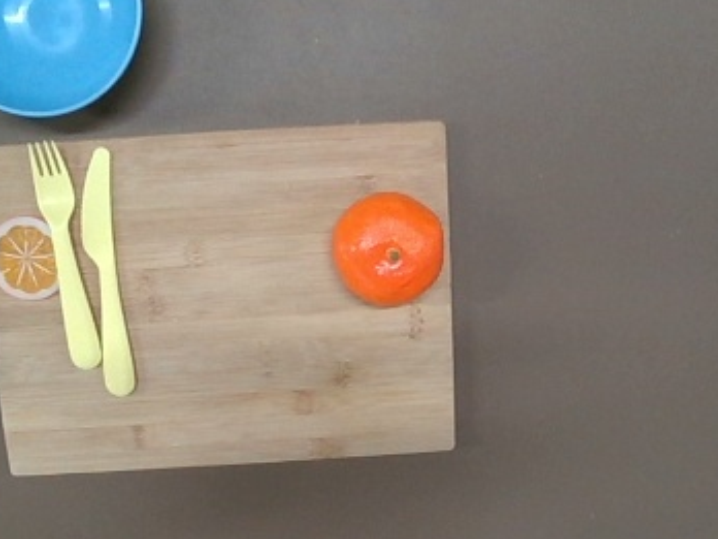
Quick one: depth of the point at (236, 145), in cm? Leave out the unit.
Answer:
54.7
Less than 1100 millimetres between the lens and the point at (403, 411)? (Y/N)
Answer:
Y.
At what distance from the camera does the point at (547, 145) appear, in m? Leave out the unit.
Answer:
0.573
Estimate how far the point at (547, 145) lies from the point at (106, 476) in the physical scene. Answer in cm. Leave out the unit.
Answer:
40.2
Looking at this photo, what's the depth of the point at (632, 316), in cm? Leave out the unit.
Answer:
59.3
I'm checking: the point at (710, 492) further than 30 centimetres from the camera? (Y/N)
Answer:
Y.
